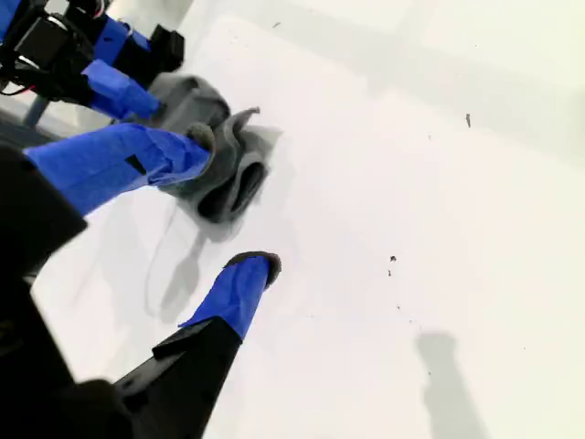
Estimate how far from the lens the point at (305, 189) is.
11.7 inches
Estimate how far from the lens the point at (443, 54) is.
10.0 inches
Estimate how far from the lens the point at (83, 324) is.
18.3 inches
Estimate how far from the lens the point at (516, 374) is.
7.1 inches
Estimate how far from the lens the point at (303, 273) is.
10.8 inches
